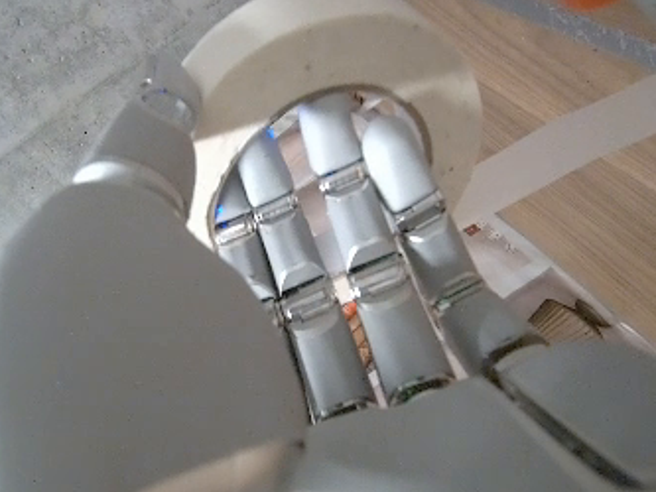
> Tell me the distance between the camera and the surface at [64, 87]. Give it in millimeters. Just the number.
812
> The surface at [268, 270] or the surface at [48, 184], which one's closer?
surface at [268, 270]
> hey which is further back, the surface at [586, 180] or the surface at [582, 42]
surface at [586, 180]
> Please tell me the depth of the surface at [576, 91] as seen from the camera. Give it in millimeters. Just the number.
443
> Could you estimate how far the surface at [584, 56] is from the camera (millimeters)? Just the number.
420
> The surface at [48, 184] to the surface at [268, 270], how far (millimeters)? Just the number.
981
